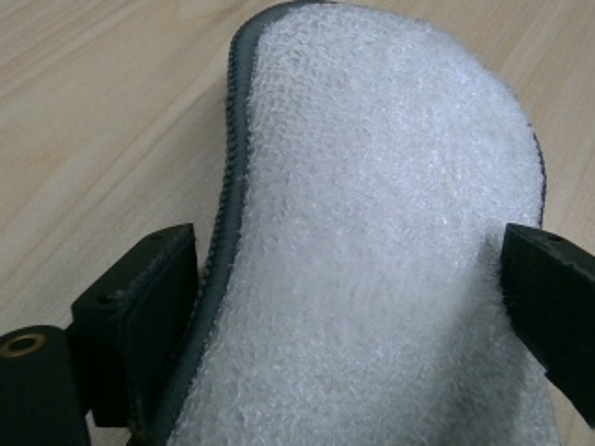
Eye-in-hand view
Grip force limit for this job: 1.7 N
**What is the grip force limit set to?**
1.7 N

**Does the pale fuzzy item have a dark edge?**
Yes, it does.

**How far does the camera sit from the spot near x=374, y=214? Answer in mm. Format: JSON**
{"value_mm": 94}

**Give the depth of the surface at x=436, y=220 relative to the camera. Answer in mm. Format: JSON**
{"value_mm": 96}

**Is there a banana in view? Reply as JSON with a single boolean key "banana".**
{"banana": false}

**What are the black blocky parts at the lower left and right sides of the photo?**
They look like the fingers of the gripper.

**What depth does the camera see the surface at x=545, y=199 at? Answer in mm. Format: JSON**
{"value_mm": 126}

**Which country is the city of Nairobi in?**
Nairobi is in Kenya.

